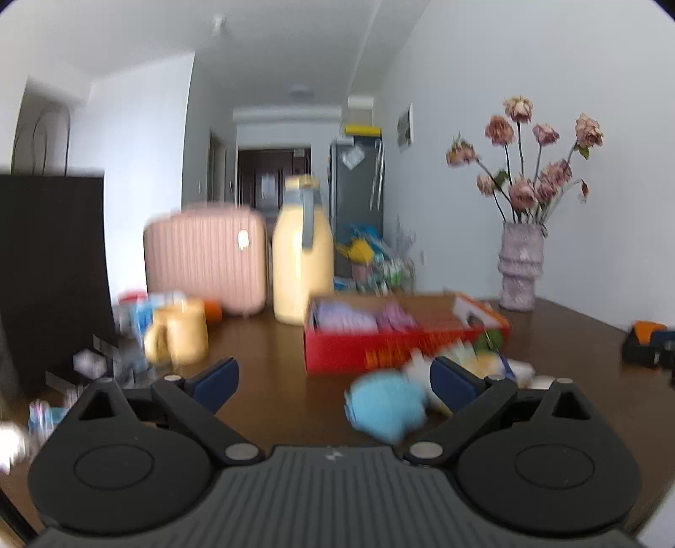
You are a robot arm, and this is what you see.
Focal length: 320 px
### What's the distance to the point at (374, 192) from the camera position, in feet? Digits only.
10.3

### Give the depth of the point at (395, 380) relative to the camera. Report lengths in feet. Digits only.
1.1

### does the point at (85, 234) sit closer to the lens than the point at (291, 326) does
Reply YES or NO.
YES

### i need the depth for the point at (458, 180)
Report lengths in feet. Digits only.
5.0

### From where this photo was taken, how far away is the point at (453, 80), in feet? Digits only.
4.6

### So how far away from us is the point at (342, 15) in this picture, in feet? Digits only.
5.9

